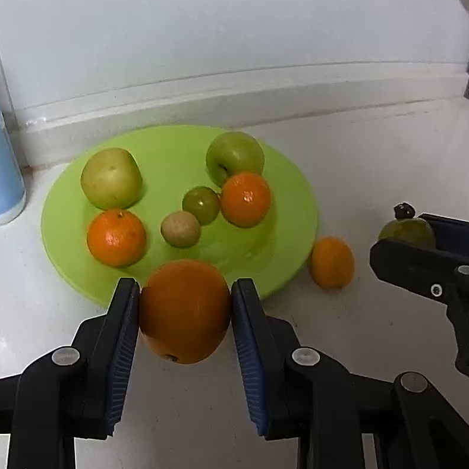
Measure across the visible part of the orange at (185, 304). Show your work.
True span ≈ 3.5 cm
Edge pixels: (181, 364), (189, 259)
Span in pixels = sqrt((189 - 181)^2 + (364 - 259)^2) = 105 px
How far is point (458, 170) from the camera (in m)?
0.347
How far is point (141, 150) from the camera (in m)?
0.354
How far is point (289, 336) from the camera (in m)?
0.088
